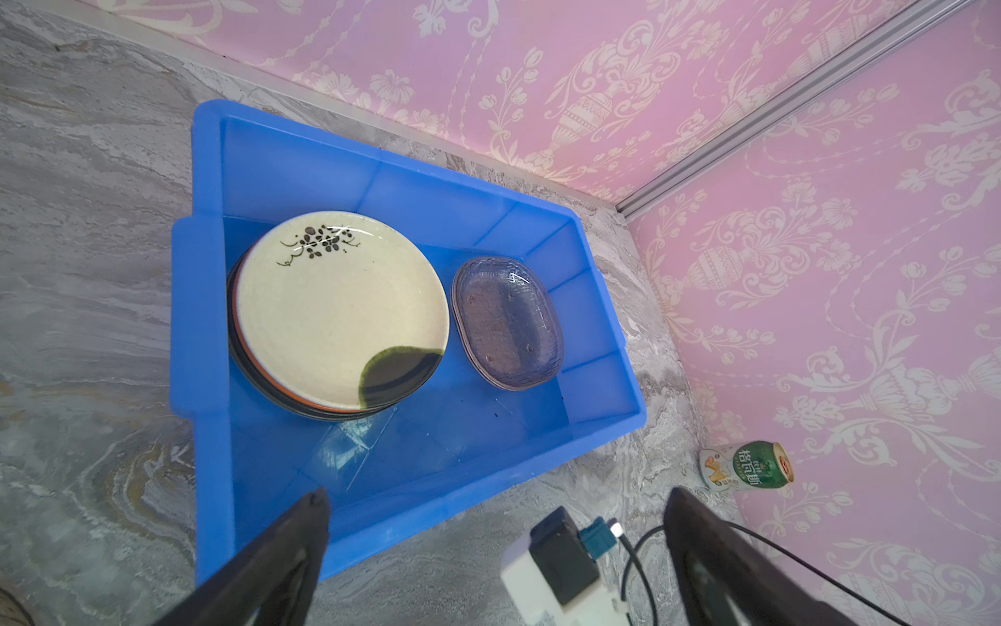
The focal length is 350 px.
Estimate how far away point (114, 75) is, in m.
0.26
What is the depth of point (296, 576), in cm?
8.2
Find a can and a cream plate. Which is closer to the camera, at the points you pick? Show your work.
Can: at (748, 466), depth ~ 53.3 cm
Cream plate: at (339, 298), depth ~ 27.4 cm
Depths: 27.4 < 53.3
Closer: cream plate
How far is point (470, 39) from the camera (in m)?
0.39
